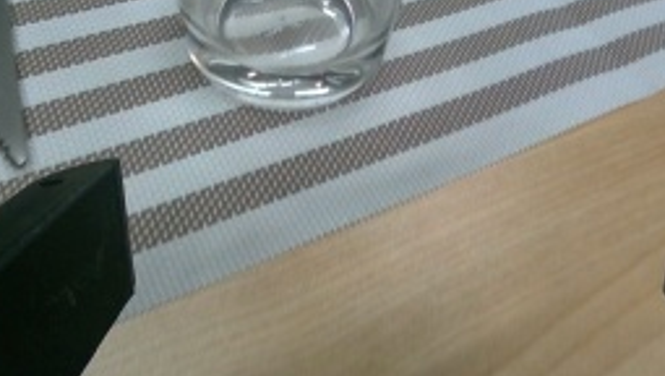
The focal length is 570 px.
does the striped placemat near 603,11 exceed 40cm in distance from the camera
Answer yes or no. No.
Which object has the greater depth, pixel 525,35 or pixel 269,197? pixel 525,35
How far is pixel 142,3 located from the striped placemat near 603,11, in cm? 17.1
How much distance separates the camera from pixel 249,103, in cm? 16.9
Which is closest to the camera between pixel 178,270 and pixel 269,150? pixel 178,270
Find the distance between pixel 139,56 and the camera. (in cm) 17.6
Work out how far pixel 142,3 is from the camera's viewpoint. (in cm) 18.8
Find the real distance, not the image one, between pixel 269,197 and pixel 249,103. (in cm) 3.2
